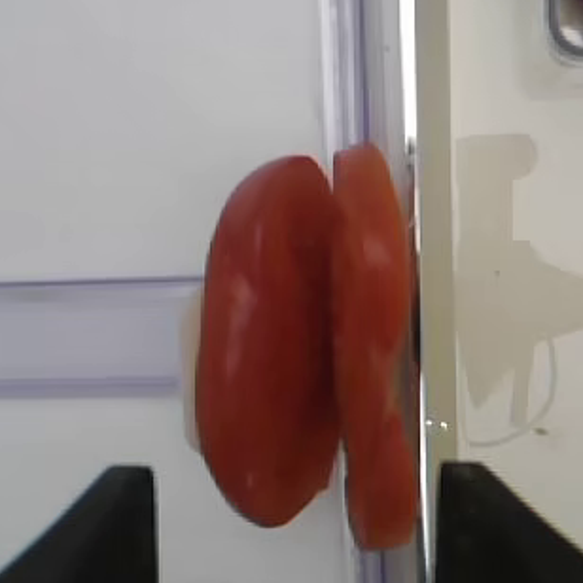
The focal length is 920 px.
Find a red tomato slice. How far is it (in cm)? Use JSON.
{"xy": [264, 366], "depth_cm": 19.5}
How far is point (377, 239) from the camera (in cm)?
18.4
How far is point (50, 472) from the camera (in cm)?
27.6
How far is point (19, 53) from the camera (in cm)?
25.8
